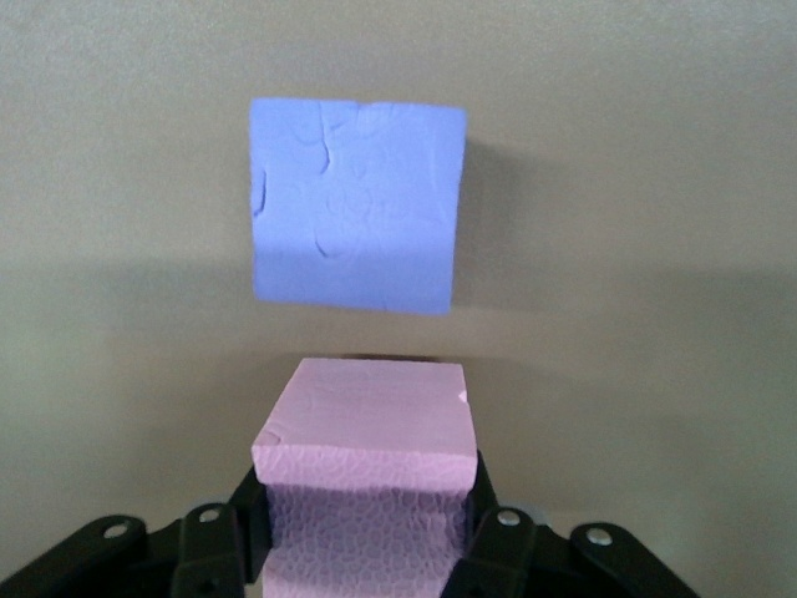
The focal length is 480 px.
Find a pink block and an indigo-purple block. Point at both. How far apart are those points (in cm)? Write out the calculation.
Pink block: at (364, 451), depth ≈ 12.1 cm
Indigo-purple block: at (355, 181), depth ≈ 13.6 cm
Offset across the image ≈ 7.2 cm
Depth offset = 13.6 - 12.1 = 1.5 cm
Total distance = √(offset across the image² + depth offset²) = √(7.2² + 1.5²) = 7.4 cm
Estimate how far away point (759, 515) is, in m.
0.23
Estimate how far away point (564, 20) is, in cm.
17.0
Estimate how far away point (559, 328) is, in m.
0.21
